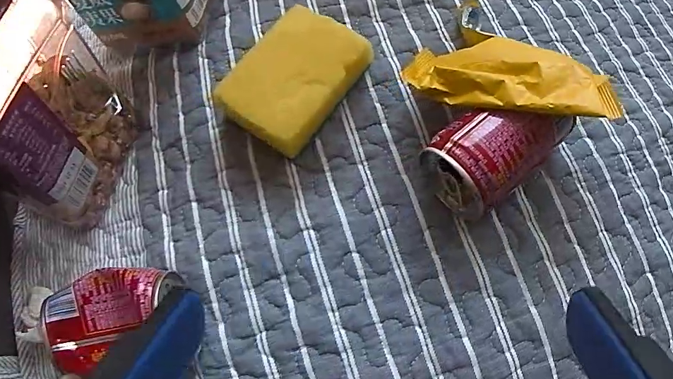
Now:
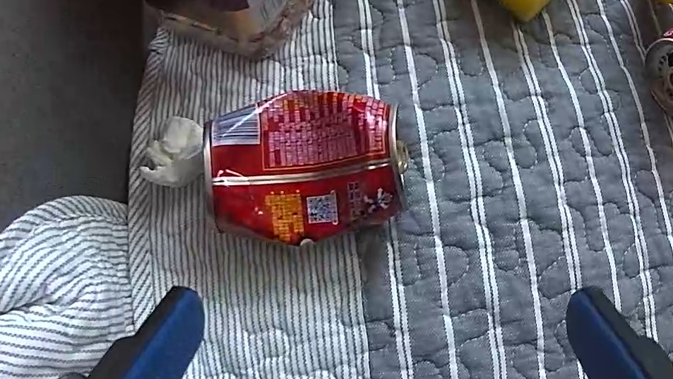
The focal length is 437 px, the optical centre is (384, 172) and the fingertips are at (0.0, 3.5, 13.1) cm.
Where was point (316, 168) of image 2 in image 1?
[121, 330]
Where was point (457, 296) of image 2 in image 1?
out of view
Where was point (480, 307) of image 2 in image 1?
out of view
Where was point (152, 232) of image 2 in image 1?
[38, 377]
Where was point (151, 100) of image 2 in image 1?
[20, 270]
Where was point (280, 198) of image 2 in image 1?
[102, 354]
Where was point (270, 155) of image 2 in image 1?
[88, 323]
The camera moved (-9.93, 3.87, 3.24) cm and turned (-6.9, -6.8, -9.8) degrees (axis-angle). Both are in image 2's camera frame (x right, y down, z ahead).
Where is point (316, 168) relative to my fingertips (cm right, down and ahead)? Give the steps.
Same point in image 1: (121, 330)
Lens distortion: too large to triangulate
Depth by eye ≈ 18.2 cm
Right of the camera = (x - centre x) · depth / focal length = (316 - 384) · 18.2 / 437 = -2.8 cm
Down from the camera = (y - centre y) · depth / focal length = (168 - 172) · 18.2 / 437 = -0.2 cm
From the fingertips = (right, down, depth) - fingertips = (-2.8, -0.2, 18.2) - (0.0, 3.5, 13.1) = (-2.8, -3.7, 5.1) cm
Between the fingers? no
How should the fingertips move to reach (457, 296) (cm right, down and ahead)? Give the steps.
Same point in image 1: out of view, so can't triangulate
Depth by eye ≈ 19.9 cm
Right of the camera ≈ 3.4 cm
Down from the camera ≈ 5.9 cm
From the fingertips = (right, down, depth) - fingertips = (3.4, 5.9, 19.9) - (0.0, 3.5, 13.1) = (3.4, 2.4, 6.8) cm
Between the fingers? no
